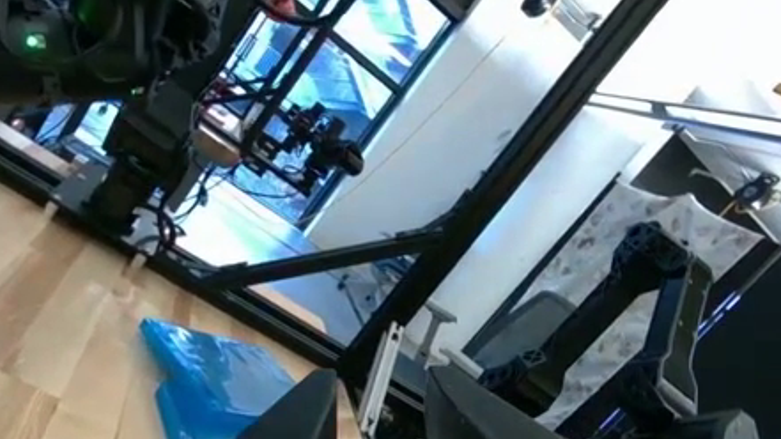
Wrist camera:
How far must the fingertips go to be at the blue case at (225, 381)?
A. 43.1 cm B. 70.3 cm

A.

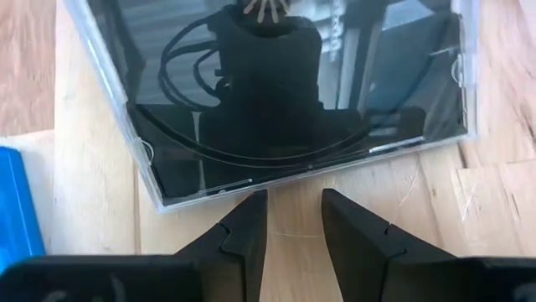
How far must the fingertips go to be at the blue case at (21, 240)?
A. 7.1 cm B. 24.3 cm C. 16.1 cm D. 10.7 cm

D.

